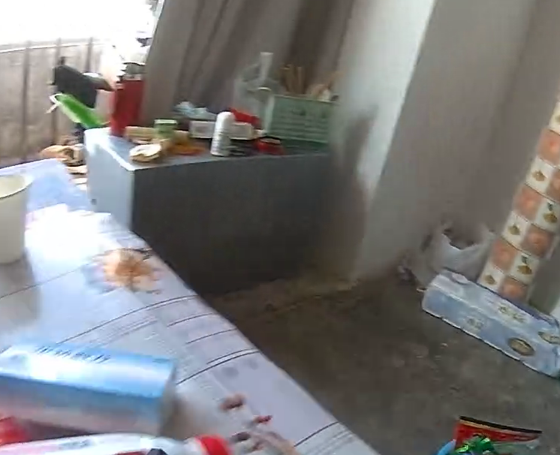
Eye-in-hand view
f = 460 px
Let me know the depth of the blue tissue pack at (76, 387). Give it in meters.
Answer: 0.259 meters
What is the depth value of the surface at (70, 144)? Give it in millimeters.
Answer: 1999 millimeters
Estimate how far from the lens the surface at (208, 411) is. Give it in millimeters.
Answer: 320 millimeters
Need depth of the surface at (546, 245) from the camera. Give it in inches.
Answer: 51.2 inches
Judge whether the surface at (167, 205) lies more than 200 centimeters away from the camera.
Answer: no
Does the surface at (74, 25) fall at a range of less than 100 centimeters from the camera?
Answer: no
